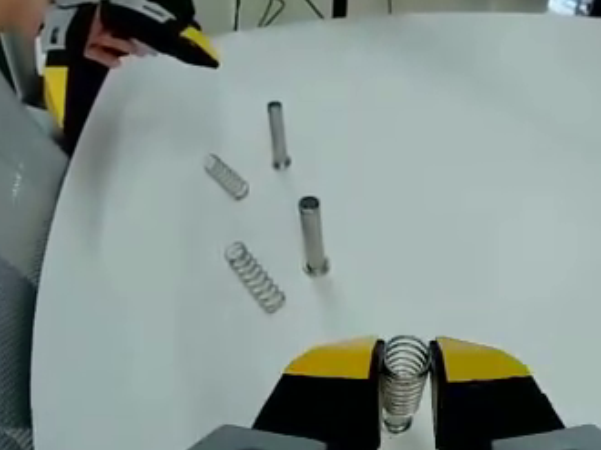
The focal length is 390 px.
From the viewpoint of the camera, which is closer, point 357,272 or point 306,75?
point 357,272

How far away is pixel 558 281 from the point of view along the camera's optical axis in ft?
0.73

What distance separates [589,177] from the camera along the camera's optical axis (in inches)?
11.80

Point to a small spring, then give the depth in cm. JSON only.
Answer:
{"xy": [405, 383], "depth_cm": 11.5}

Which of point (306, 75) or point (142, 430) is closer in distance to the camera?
point (142, 430)

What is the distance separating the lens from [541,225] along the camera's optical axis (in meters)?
0.26

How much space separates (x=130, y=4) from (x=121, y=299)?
0.748 feet

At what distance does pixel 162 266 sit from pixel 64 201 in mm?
153

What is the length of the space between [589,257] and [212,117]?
389mm

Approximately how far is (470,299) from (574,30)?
2.666 ft

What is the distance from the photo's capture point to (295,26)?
2.052ft

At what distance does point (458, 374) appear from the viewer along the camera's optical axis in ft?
0.29

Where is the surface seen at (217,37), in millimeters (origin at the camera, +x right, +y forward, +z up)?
(-158, 606, 315)

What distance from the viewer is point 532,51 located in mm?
531

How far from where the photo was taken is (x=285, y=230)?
0.920 feet

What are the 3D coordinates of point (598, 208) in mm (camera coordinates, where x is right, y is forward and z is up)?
(260, 268, 9)

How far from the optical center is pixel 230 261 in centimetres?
26.1

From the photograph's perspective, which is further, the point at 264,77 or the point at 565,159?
the point at 264,77
